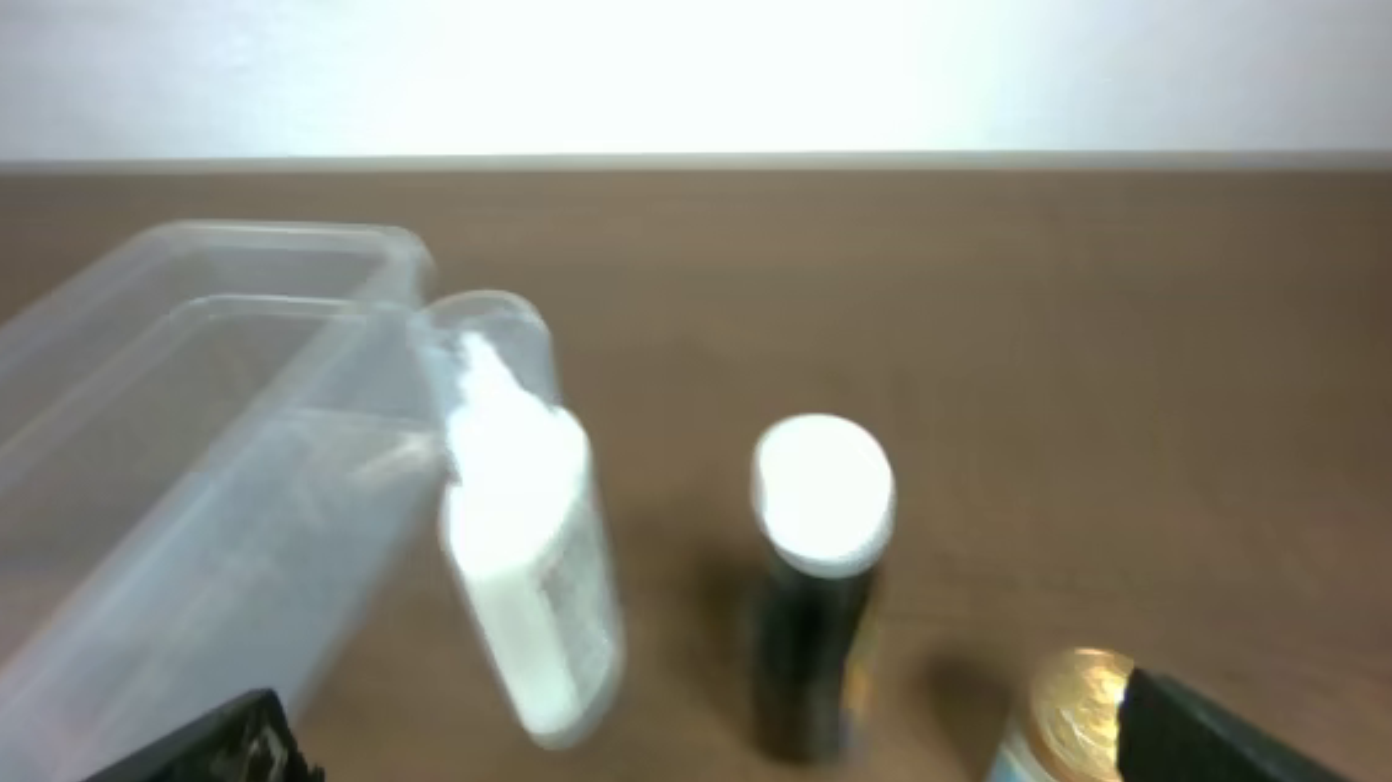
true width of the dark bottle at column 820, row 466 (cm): 2.8
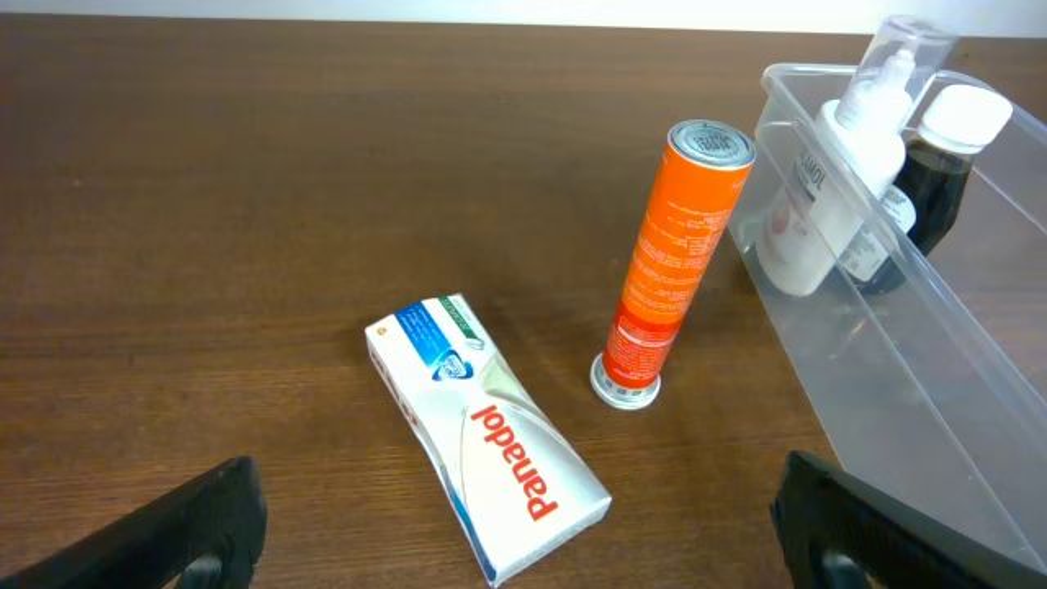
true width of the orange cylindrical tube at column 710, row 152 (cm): 2.5
